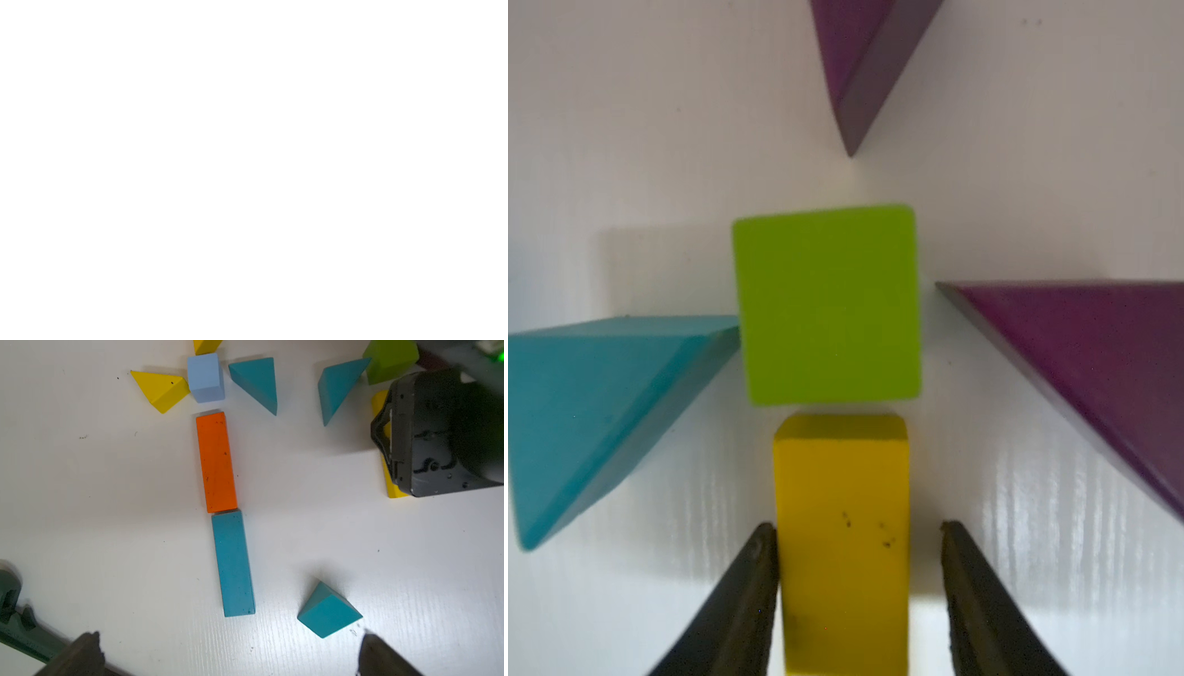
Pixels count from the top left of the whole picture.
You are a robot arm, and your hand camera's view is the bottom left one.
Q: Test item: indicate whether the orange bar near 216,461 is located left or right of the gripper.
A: Left.
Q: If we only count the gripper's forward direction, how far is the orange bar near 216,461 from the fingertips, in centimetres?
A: 18cm.
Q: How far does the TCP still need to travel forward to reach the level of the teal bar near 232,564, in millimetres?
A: 130mm.
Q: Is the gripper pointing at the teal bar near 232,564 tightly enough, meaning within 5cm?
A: No.
